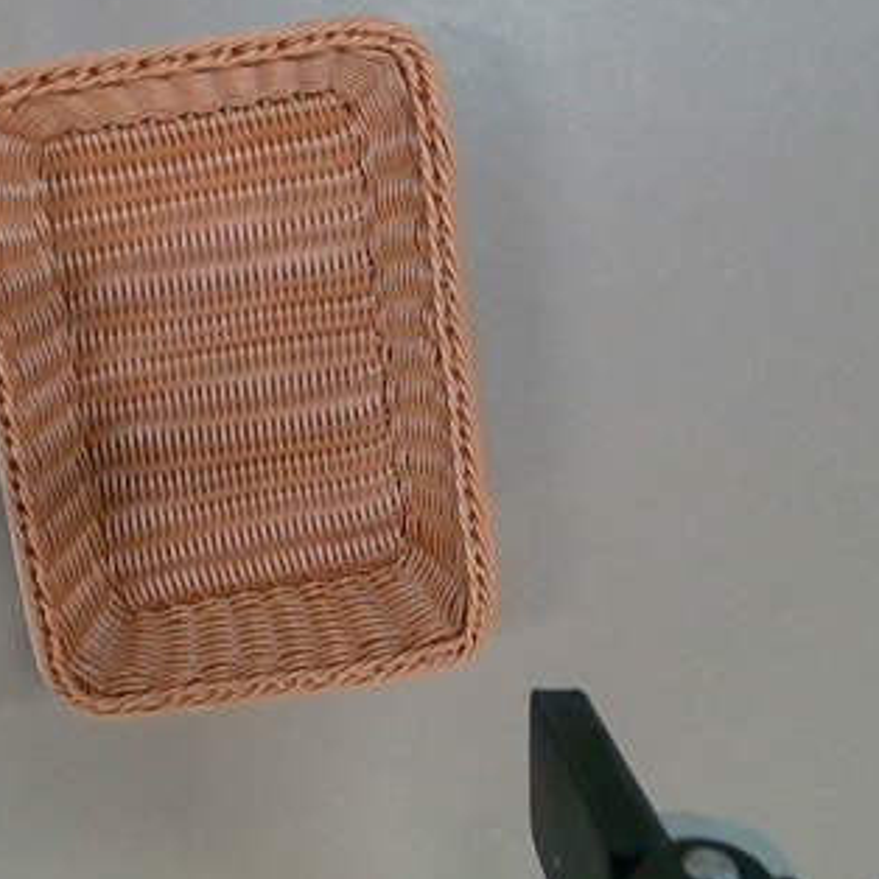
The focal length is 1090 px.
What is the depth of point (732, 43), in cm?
57.6
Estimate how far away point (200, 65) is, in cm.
53.0
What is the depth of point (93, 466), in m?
0.611
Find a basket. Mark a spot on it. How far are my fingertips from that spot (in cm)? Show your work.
Where the fingertips would meet: pixel (212, 712), depth ~ 16.4 cm
Basket: pixel (214, 365), depth ~ 60.1 cm
Ahead = object depth - fingertip depth = 60.1 - 16.4 = 43.7 cm
Right of the fingertips ~ -2.8 cm
Down from the fingertips ~ -3.4 cm
Total distance = sqrt(ahead**2 + right**2 + down**2) = sqrt(43.7**2 + (-2.8)**2 + (-3.4)**2) = 43.9 cm
